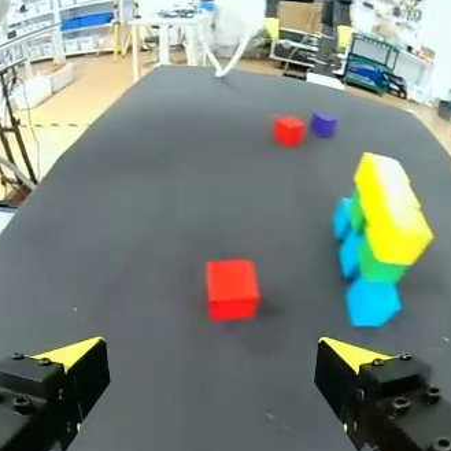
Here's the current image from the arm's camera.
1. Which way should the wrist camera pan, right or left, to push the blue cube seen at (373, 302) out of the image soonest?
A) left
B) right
A
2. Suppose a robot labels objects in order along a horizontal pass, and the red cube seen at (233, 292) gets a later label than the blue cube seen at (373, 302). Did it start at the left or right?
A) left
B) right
B
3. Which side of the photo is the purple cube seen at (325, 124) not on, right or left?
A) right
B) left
B
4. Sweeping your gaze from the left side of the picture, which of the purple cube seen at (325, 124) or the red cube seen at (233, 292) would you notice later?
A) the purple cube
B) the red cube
A
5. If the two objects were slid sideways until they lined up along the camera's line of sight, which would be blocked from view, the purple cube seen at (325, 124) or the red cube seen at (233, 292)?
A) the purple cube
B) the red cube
A
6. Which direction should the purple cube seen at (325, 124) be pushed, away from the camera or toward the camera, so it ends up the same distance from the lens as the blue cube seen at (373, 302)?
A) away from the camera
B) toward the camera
B
